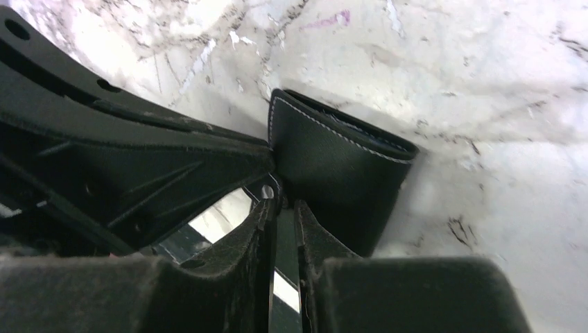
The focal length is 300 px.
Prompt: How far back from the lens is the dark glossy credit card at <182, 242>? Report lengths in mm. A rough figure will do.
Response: 311 mm.

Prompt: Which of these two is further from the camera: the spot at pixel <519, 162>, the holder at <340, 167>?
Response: The holder at <340, 167>.

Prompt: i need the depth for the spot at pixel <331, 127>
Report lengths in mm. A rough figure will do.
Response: 129 mm.

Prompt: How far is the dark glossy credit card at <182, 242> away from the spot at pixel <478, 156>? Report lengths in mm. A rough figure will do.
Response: 286 mm.

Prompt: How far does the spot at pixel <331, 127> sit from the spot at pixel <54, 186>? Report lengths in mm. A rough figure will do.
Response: 108 mm.

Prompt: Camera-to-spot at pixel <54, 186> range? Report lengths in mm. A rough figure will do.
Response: 108 mm.

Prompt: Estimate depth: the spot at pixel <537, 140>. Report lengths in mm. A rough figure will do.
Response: 96 mm.

